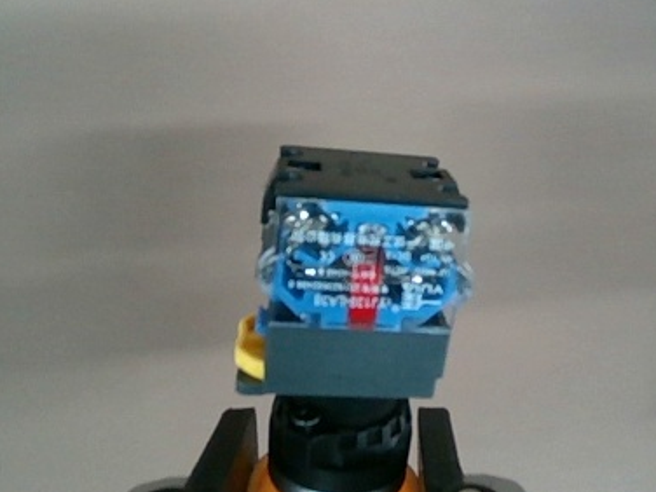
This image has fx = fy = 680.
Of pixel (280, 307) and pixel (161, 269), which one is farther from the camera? Pixel (161, 269)
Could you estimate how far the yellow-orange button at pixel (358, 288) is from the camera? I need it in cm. 12 cm
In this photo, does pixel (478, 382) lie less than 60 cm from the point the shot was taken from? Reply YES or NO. YES
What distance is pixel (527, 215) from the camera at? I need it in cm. 25 cm
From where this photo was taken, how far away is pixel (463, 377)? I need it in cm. 29 cm
